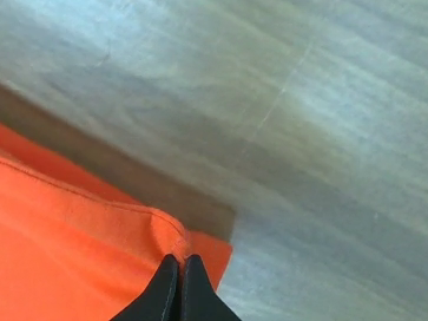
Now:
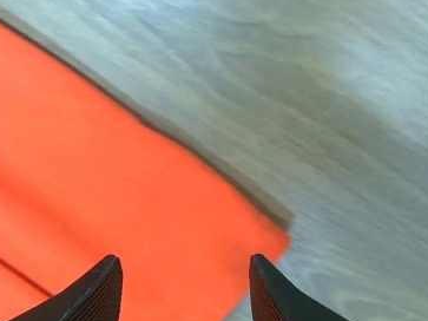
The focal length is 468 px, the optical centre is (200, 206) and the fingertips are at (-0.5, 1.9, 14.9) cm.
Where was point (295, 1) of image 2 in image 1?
[194, 55]
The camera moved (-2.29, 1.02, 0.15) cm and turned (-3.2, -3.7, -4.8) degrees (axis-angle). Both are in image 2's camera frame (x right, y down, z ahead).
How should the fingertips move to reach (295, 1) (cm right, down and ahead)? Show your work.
Same point in image 1: (194, 55)
Lens distortion: small
With the camera's turn undone = (194, 55) rotated by (3.2, 3.7, 4.8) degrees = (238, 27)
Disparity in x = 238 - 295 = -57 px
Pixels from centre = 238 - 200 = 38 px
Depth = (focal length * move right - pixels from centre * move ahead) / disparity = (468 * (-2.29) - 38 * 0.15) / (-57) = (-1071.72 - 5.7) / (-57) = -1077.42 / (-57) = 18.9 cm
Right of the camera = (x - centre x) * depth / focal length = (295 - 200) * 18.9 / 468 = 3.8 cm
Down from the camera = (y - centre y) * depth / focal length = (1 - 206) * 18.9 / 468 = -8.3 cm
Offset = (right, down, depth) - fingertips = (3.8, -8.3, 18.9) - (-0.5, 1.9, 14.9) = (4.3, -10.2, 4.0) cm
If I closed now, would that point be between the fingertips? no
